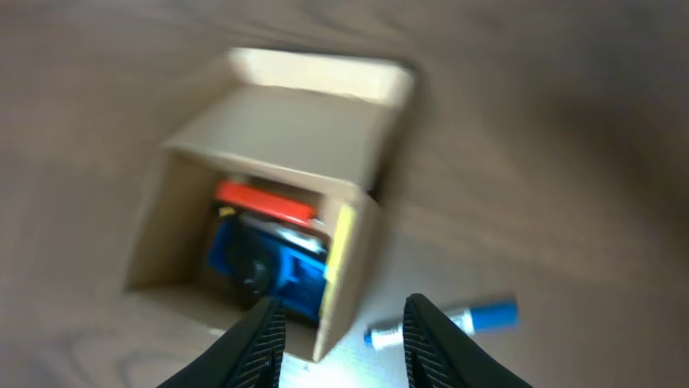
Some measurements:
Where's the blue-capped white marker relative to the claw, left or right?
Right.
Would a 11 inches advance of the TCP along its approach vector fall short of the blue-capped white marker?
No.
